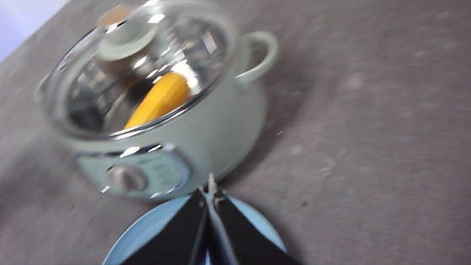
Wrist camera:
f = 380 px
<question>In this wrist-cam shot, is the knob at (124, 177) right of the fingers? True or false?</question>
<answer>False.</answer>
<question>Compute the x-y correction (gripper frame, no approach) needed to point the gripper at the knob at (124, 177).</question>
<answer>8.4 cm left, 11.6 cm down.</answer>
